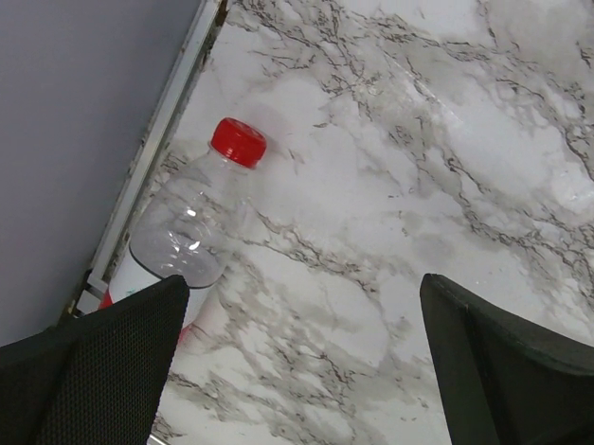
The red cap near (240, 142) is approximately 3 cm in width.
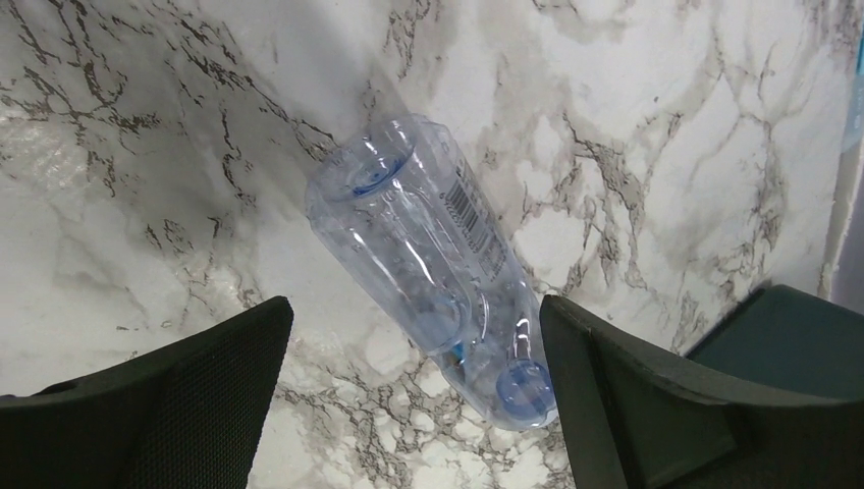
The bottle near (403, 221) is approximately 7 cm in width.
